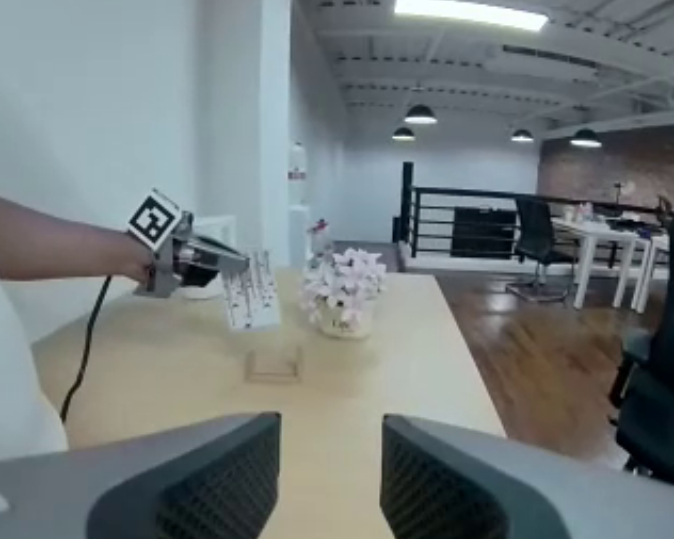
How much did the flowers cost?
The photo can't show what the flowers cost.
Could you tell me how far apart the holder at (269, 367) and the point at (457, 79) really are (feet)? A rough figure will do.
18
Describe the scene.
A light wooden table stands in an office with a wooden floor, white walls and hanging black lamps. On the left, an arm with a gripper holds a printed card over the table, near a pot of pale flowers. Desks, dark chairs and a black railing are in the background.
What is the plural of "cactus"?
Cacti or cactuses
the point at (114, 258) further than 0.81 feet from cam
yes
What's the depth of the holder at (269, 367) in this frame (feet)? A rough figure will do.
2
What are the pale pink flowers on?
The flowers are in a pot on the light wooden table.
